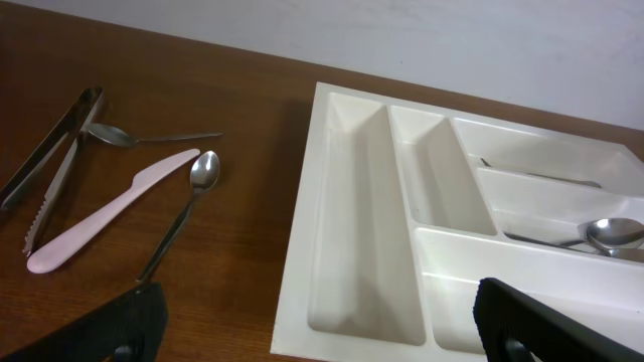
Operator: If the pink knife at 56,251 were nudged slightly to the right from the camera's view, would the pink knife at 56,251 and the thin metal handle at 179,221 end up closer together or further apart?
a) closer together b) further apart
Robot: a
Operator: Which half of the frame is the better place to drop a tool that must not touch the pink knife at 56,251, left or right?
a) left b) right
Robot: b
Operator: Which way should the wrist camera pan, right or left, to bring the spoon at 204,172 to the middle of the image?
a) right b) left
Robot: b
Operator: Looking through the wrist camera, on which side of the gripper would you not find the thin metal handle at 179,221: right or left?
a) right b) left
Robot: a
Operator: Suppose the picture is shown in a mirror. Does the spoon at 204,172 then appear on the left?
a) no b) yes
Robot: a
